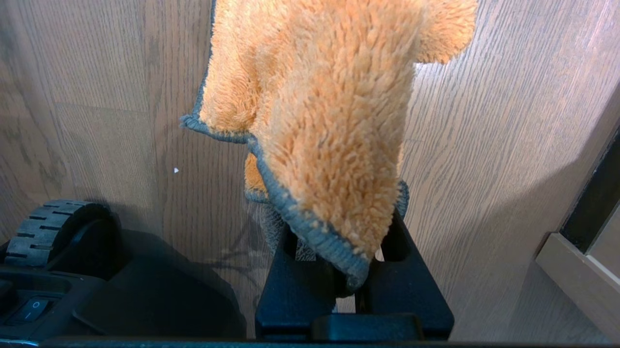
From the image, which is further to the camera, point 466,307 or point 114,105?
point 466,307

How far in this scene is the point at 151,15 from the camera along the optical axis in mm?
359

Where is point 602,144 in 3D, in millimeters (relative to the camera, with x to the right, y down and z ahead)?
(382, -45, 401)

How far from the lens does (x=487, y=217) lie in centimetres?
45.6

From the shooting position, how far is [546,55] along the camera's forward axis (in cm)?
35.4

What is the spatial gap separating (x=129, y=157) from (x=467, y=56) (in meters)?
0.47

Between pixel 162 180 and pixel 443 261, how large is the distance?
1.499 ft

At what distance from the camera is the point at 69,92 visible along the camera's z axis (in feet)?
1.34

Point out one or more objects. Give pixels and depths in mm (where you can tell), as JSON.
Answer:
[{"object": "ribbed wheel", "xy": [49, 232], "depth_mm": 380}, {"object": "floor", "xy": [485, 120], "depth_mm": 392}, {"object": "rocker switch", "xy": [31, 306]}, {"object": "cloth", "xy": [329, 110]}]

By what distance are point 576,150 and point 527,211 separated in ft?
0.34

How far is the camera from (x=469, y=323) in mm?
554

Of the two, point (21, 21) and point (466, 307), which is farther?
point (466, 307)

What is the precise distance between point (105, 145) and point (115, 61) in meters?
0.12

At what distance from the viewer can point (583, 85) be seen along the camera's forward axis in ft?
1.21

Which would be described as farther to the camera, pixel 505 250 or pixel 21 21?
pixel 505 250

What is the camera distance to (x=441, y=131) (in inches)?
15.80

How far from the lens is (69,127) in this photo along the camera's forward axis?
429 millimetres

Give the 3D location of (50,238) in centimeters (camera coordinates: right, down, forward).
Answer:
(-31.7, 7.4, 37.5)
